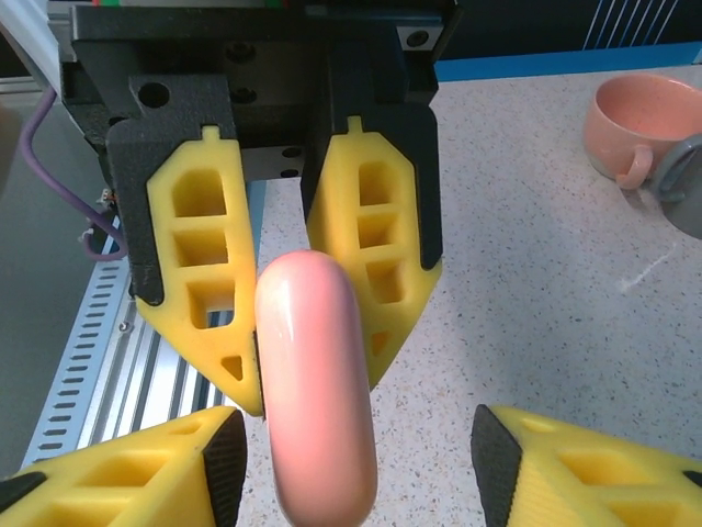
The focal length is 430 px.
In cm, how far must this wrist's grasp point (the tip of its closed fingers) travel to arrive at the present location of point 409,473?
25.6

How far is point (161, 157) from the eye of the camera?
8.7 centimetres

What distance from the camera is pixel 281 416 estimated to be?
0.085 meters

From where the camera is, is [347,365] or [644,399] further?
[644,399]

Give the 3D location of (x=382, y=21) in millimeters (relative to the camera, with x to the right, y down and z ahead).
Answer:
(7, -57, 99)

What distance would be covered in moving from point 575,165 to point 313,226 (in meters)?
0.476

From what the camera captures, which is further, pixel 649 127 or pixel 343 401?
pixel 649 127

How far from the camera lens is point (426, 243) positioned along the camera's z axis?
10.3cm

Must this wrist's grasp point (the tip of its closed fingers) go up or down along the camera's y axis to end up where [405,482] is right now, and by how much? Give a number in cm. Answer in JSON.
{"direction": "down", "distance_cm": 12.3}

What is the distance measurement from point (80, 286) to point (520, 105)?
1.877 feet

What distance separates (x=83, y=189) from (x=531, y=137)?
1.812ft

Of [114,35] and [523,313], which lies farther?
[523,313]

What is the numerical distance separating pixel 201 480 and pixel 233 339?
30 mm

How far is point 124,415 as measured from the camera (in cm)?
35.1

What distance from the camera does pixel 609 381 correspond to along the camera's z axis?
1.145 ft

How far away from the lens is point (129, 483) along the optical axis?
2.80 inches

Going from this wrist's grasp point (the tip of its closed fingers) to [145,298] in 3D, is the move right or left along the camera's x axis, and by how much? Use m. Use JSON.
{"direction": "left", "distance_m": 0.044}

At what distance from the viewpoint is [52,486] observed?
60 millimetres

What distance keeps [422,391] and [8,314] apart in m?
0.401

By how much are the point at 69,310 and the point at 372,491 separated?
43.0 cm

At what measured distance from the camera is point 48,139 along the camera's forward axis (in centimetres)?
57.2

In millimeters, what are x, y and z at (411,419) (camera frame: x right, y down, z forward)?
(47, 120, 339)

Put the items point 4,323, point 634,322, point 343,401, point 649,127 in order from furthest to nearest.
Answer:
point 649,127 → point 4,323 → point 634,322 → point 343,401

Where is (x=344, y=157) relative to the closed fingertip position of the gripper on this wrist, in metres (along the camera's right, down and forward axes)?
(-0.003, -0.059, 0.004)

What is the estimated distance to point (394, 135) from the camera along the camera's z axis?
98 mm

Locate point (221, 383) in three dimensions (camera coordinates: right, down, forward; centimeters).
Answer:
(-2.9, 2.5, 9.3)

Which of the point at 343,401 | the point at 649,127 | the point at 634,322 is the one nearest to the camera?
the point at 343,401
